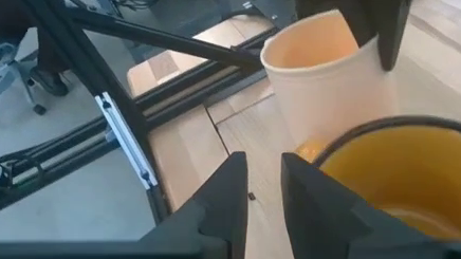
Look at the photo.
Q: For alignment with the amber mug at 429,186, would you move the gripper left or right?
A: right
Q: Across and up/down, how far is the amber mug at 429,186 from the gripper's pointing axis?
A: right: 108 mm, down: 63 mm
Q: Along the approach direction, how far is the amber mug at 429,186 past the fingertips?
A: 88 mm
